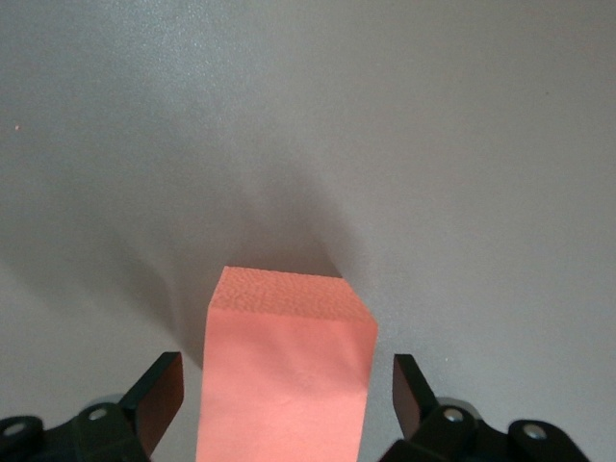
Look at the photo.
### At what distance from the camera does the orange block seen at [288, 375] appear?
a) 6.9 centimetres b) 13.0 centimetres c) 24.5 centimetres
b) 13.0 centimetres

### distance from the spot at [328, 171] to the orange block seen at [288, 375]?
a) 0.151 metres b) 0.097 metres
b) 0.097 metres

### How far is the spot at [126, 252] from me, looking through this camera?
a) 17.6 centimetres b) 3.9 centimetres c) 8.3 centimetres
a) 17.6 centimetres

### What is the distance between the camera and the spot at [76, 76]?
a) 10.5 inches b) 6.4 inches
b) 6.4 inches

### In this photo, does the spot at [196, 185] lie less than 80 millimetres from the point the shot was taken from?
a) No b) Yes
a) No

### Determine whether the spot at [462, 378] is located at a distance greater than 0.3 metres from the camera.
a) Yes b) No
b) No

